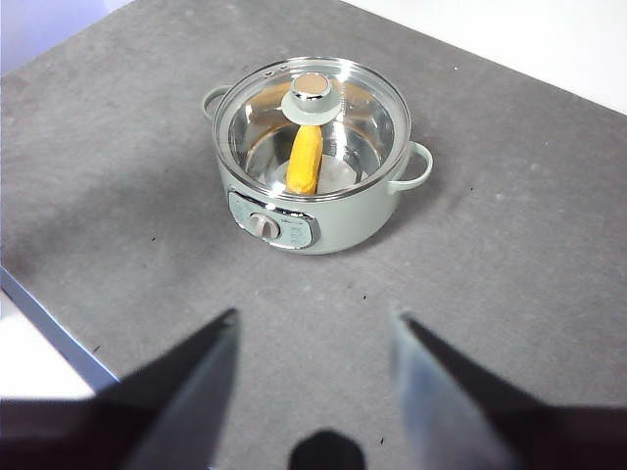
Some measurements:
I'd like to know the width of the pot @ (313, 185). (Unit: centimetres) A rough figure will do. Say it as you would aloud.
twenty-four centimetres
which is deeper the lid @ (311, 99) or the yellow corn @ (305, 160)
the yellow corn
